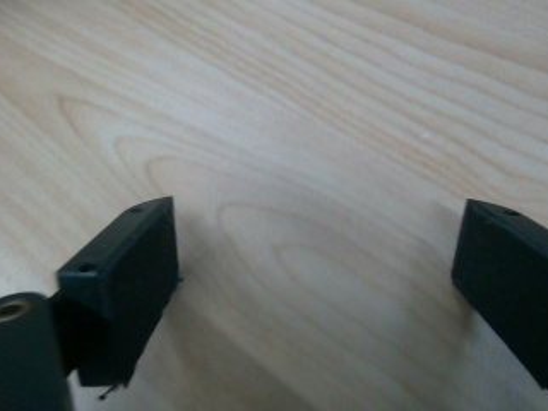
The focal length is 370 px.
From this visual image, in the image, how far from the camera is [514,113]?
129mm

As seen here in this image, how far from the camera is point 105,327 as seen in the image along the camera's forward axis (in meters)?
0.063

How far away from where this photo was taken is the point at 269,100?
13.4 centimetres

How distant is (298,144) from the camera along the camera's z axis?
12.4cm

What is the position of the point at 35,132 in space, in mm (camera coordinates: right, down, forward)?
(-83, -25, 129)

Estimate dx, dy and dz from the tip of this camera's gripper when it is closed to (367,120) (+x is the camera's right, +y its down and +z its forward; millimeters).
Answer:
(22, -36, 16)

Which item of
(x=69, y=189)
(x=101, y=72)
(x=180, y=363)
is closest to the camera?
(x=180, y=363)

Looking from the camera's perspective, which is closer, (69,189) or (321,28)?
(69,189)

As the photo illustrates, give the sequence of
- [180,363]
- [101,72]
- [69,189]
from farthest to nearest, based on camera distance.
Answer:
[101,72]
[69,189]
[180,363]

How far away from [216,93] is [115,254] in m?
0.086

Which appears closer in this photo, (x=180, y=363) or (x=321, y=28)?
(x=180, y=363)

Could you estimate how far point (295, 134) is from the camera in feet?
0.415

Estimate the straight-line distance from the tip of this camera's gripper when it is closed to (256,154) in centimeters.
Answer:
3.0

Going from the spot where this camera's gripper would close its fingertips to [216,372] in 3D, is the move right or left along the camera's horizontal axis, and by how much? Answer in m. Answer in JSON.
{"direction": "left", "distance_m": 0.025}

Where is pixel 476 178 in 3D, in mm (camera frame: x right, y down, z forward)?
(65, -8, 117)

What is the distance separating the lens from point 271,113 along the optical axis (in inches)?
5.15

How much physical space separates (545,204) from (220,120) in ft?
0.353

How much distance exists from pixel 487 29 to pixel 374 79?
0.189 ft

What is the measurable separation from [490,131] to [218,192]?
3.72 inches

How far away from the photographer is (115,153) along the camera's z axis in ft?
0.408

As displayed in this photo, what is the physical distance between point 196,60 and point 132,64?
24 millimetres

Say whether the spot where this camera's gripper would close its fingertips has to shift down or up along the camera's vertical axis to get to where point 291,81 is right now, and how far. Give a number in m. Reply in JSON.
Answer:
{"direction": "up", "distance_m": 0.053}

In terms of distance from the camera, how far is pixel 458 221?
111mm

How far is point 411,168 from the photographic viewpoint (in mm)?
119

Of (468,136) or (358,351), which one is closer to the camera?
(358,351)

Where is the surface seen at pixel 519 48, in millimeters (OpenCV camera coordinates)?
(97, -62, 145)

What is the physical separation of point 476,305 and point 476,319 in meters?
0.018
